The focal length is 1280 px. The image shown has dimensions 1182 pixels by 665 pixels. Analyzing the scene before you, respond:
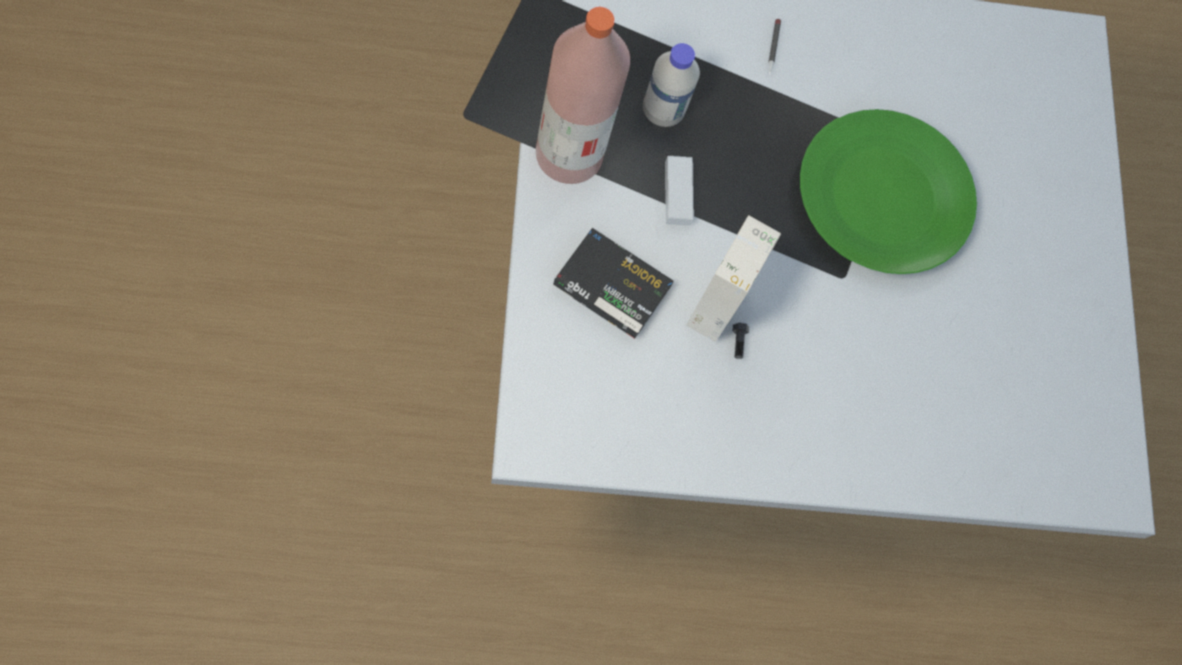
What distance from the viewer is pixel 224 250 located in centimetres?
251.0

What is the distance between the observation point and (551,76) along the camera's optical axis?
1465 millimetres

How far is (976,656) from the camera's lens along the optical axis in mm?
2424

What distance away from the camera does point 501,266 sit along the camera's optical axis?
2572mm

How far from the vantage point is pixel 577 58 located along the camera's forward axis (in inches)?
55.59

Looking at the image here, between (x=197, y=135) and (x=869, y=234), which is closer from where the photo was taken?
(x=869, y=234)

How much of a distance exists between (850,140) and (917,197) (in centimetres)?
11.7

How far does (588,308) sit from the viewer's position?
1596 mm

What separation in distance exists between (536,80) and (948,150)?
1.830 ft

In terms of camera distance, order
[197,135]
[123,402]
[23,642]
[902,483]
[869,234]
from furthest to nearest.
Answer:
[197,135], [123,402], [23,642], [869,234], [902,483]

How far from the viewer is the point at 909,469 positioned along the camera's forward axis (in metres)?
1.578

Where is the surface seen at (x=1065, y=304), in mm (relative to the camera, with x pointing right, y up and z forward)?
(622, 37, 1682)

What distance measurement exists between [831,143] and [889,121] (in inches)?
3.55

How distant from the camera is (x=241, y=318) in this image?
2.468m

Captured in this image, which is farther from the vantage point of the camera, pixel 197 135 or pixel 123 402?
pixel 197 135

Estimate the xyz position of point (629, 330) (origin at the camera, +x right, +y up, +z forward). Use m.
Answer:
(0.047, 0.003, 1.576)

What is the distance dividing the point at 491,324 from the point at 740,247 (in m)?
1.131
